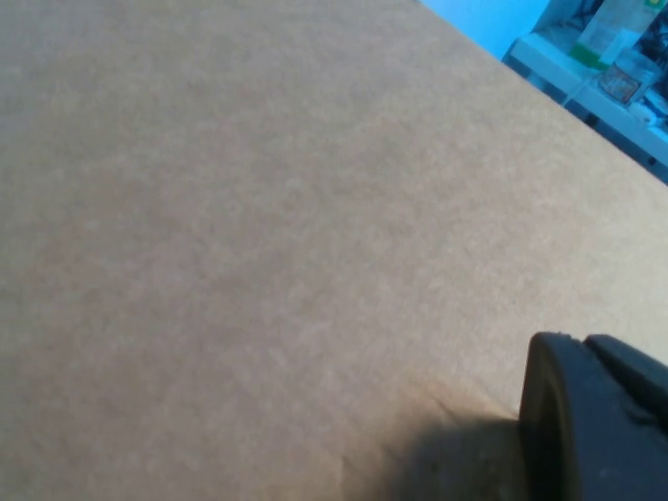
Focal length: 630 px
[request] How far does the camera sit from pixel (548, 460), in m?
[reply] about 0.100 m
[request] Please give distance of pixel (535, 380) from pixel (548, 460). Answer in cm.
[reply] about 1.4 cm
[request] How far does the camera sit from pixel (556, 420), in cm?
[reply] about 9.3 cm
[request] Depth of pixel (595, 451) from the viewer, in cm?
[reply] about 8.0 cm
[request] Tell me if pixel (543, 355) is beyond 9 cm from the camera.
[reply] yes
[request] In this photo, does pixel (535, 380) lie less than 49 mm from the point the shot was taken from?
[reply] no
